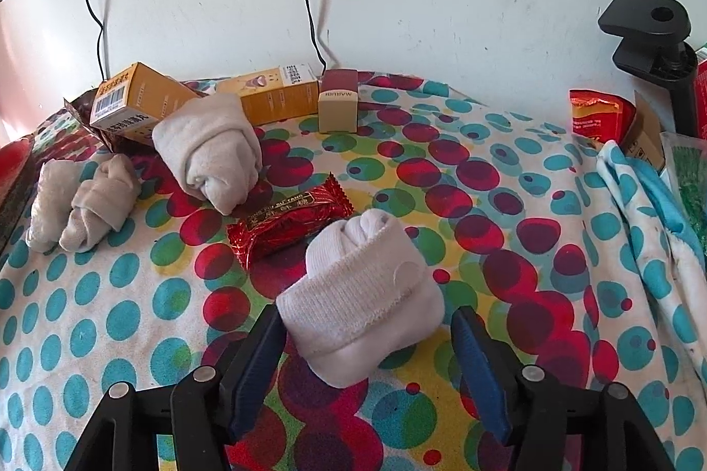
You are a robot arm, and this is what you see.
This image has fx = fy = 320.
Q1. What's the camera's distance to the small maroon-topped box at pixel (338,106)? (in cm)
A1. Approximately 21.0 centimetres.

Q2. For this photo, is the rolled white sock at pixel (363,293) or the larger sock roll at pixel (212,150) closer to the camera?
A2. Should be the rolled white sock.

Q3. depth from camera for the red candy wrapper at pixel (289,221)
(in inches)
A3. 5.9 inches from the camera.

